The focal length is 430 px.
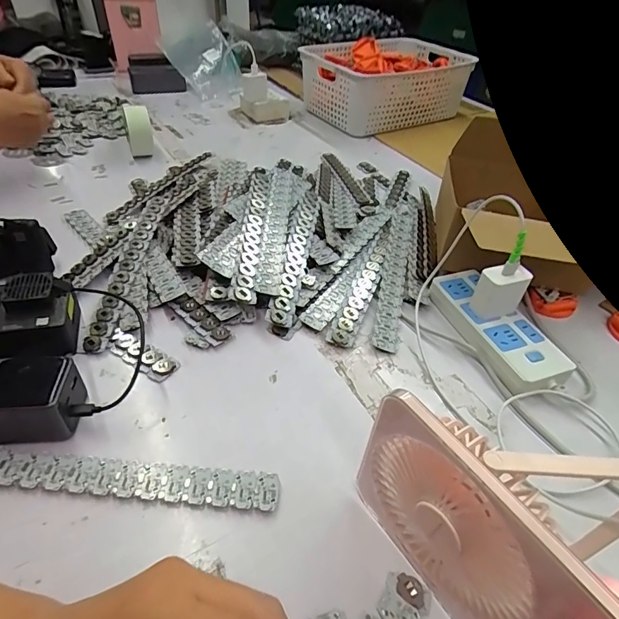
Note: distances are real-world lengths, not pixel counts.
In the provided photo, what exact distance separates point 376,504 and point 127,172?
2.176 feet

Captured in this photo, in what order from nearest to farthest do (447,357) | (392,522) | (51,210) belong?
1. (392,522)
2. (447,357)
3. (51,210)

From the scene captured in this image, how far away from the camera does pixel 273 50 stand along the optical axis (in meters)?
1.160

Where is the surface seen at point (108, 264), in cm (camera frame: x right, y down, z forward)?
(-24.0, -5.4, 50.7)

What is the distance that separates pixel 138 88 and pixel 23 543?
101.6cm

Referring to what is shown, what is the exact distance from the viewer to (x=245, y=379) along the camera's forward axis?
1.358 ft

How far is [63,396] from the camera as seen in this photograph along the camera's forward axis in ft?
1.134

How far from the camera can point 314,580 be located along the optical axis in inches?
11.57

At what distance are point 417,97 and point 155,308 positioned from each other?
0.730 metres

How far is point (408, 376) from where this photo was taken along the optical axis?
435mm

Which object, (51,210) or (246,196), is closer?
(246,196)

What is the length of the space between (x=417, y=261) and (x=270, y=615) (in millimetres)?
445

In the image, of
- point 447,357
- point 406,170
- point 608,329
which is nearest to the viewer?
point 447,357

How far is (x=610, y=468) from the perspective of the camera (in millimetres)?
223

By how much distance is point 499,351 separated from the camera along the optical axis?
439 millimetres

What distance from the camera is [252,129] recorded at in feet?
2.938

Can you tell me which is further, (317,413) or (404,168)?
(404,168)

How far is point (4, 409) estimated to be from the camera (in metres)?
0.322

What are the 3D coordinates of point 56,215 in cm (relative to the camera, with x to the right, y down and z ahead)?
(-36.9, -13.6, 61.9)

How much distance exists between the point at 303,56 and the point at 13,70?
54.6 cm

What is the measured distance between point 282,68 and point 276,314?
100.0 centimetres

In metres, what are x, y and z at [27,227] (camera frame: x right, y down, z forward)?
(-0.317, -0.093, 0.478)

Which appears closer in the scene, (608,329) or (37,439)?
(37,439)
